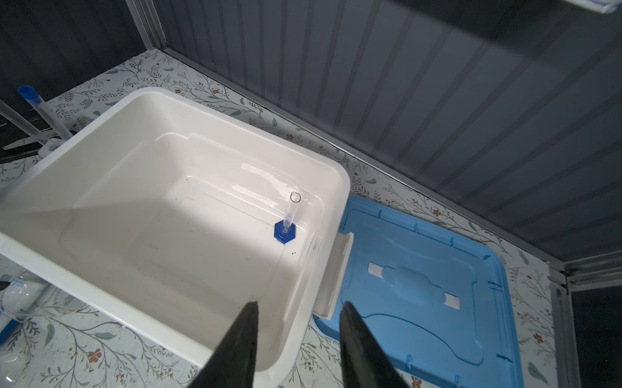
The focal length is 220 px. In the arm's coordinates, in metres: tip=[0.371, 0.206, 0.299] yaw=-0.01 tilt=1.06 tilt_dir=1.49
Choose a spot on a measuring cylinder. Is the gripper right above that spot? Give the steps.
Measuring cylinder: pixel (288, 218)
Where the gripper would land: (273, 335)
Error right in the image: about 0.015 m
Error up in the image: about 0.162 m
Image right, in the arm's axes = (cos(yaw), sin(yaw)) = (cos(-0.01), sin(-0.01)) = (1.000, -0.010)
Image up, in the arm's axes = (-sin(yaw), cos(yaw)) = (0.010, 1.000)
Move = error right * image right + error up * image up = 0.015 * (1.000, -0.010) + 0.162 * (0.010, 1.000) = (0.017, 0.162) m
New position = tip + move = (0.371, 0.206) + (0.017, 0.162) = (0.388, 0.368) m
Distance to move = sqrt(0.017^2 + 0.162^2) = 0.163 m
Lined up (within 0.02 m)? 0.163 >= 0.02, so no
